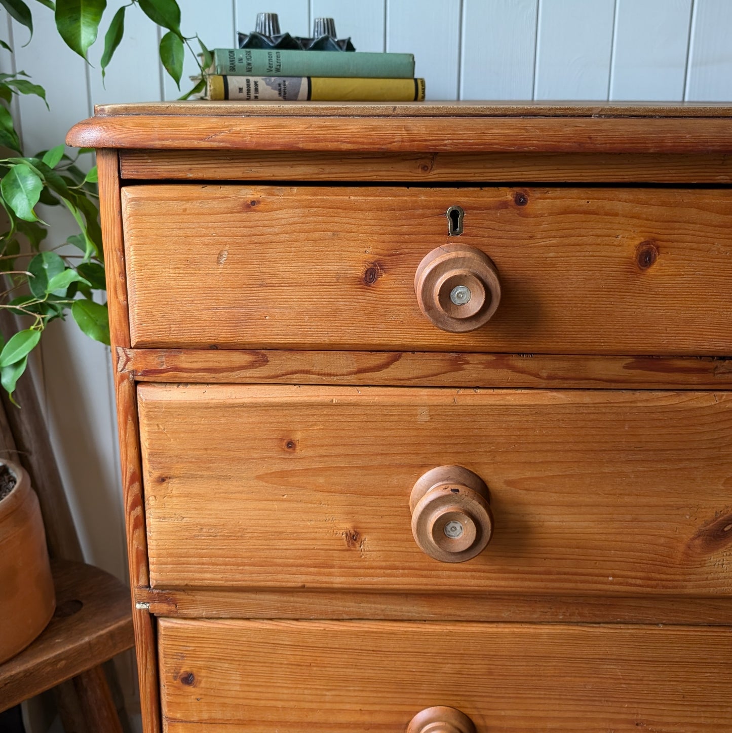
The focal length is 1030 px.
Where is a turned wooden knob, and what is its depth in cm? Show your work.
Position in the image: (451, 514)
Endpoints: (443, 465), (459, 561)
Size in pixels = sqrt((459 - 443)**2 + (561 - 465)**2) = 97 px
Real size ~ 7.2 cm
Distance from the camera = focal length * real size / size in pixels = 1030 * 7.2 / 97 = 76.5 cm
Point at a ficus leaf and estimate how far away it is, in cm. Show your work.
Position in the image: (82, 226)
Endpoints: (67, 198), (92, 254)
Size in pixels = sqrt((92 - 67)**2 + (254 - 198)**2) = 61 px
Real size ~ 5.4 cm
Distance from the camera = focal length * real size / size in pixels = 1030 * 5.4 / 61 = 91.2 cm
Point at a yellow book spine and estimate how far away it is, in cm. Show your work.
Position in the image: (313, 88)
Endpoints: (207, 87), (423, 90)
Size in pixels = sqrt((423 - 207)**2 + (90 - 87)**2) = 216 px
Real size ~ 19.6 cm
Distance from the camera = focal length * real size / size in pixels = 1030 * 19.6 / 216 = 93.5 cm
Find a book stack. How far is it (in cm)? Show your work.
Position in the image: (311, 76)
Endpoints: (207, 73), (423, 79)
Size in pixels = sqrt((423 - 207)**2 + (79 - 73)**2) = 216 px
Real size ~ 19.8 cm
Distance from the camera = focal length * real size / size in pixels = 1030 * 19.8 / 216 = 94.4 cm
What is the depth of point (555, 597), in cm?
82.2
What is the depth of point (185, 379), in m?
0.785
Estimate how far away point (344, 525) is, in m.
0.794
